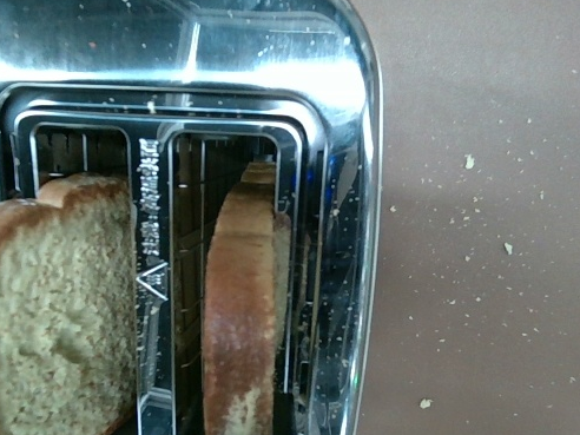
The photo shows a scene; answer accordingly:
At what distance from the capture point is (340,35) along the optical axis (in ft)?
0.450

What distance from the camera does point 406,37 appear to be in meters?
0.304

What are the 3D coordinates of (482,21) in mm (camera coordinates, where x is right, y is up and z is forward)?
(120, 122, 296)

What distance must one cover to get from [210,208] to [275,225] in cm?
4.5

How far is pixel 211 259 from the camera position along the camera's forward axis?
122 mm

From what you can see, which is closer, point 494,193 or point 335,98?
point 335,98

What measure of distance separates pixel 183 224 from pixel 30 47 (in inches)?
3.03

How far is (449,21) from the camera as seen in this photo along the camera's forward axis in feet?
0.979

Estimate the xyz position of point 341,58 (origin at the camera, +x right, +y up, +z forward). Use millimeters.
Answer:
(15, 47, 138)

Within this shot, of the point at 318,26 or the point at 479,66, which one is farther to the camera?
the point at 479,66

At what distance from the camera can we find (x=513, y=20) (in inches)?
11.54

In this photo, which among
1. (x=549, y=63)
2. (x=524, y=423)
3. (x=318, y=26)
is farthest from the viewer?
(x=524, y=423)

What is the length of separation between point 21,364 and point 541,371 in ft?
1.108

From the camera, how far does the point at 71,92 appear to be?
6.00 inches

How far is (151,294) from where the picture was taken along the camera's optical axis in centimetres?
16.2

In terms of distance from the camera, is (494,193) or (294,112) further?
(494,193)

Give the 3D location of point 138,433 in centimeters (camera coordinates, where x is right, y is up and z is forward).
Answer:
(-6.1, -8.7, 17.6)

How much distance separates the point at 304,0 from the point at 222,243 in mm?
75

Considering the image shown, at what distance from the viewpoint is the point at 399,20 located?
303 mm

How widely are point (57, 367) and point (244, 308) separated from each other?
3.31 inches

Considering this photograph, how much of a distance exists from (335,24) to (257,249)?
0.228 ft

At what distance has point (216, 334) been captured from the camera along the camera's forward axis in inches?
4.43

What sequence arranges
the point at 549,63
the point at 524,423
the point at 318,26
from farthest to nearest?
1. the point at 524,423
2. the point at 549,63
3. the point at 318,26
